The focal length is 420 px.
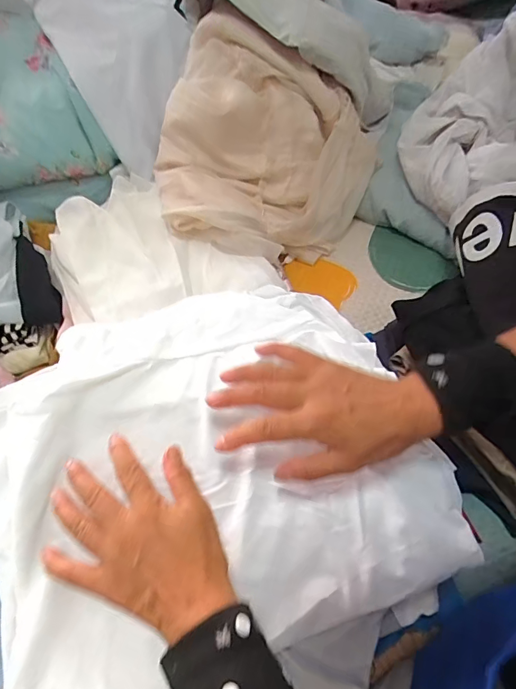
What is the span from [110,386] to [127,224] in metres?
0.324

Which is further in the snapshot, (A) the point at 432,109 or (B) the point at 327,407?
(A) the point at 432,109

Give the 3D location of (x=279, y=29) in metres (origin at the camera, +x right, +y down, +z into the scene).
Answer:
(0.029, -0.410, 0.579)

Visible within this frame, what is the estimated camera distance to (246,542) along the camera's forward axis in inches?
12.09

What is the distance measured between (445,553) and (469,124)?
578 mm

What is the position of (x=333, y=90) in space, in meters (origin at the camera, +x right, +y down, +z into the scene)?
(0.110, -0.366, 0.633)

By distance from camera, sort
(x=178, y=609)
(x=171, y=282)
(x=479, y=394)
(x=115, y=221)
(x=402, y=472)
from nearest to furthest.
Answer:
(x=178, y=609), (x=402, y=472), (x=479, y=394), (x=171, y=282), (x=115, y=221)

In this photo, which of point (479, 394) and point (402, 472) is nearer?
point (402, 472)

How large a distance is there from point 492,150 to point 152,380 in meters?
0.547

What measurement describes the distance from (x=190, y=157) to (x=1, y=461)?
46.8cm

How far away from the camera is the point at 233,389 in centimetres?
31.3

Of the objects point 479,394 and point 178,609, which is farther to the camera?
point 479,394

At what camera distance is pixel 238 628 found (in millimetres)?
223

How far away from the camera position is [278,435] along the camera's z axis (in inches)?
11.17

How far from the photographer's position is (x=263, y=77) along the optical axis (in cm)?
61.4

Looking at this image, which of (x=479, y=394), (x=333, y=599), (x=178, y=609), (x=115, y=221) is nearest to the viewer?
(x=178, y=609)

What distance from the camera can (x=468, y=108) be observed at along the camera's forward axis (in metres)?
0.612

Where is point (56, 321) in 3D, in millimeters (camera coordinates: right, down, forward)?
(-261, -28, 555)

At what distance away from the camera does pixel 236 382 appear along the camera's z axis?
31.6 centimetres

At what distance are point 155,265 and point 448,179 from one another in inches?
16.50

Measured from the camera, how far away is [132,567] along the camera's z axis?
25.9cm

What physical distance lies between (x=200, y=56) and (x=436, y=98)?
1.175ft

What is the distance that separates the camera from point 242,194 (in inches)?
24.39
